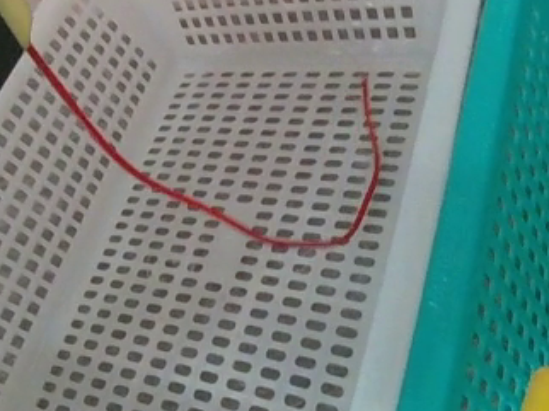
The left-right offset of the teal basket at (450,307) with respect to the end effector is 78 mm right.
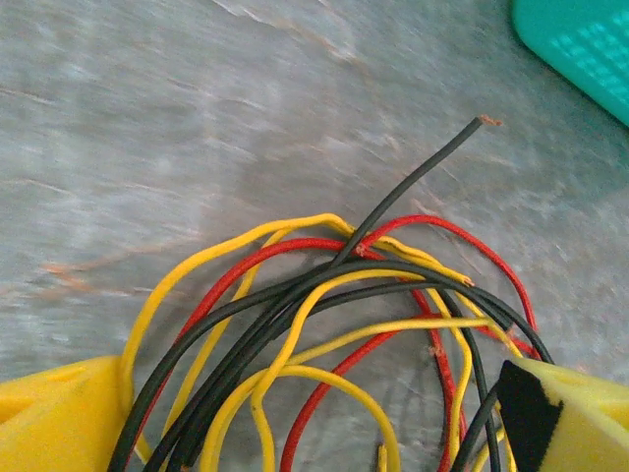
The left-right offset of the green basket at (580,49) with respect to the end effector is 129 mm right.
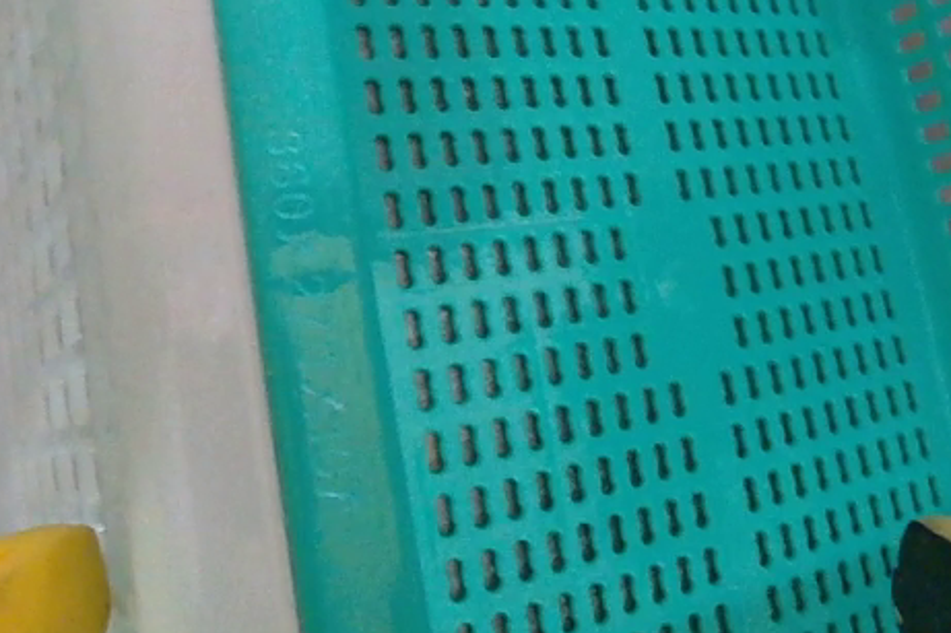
The left-right offset of the green basket at (248,178) with respect to the end effector is 27 mm left.
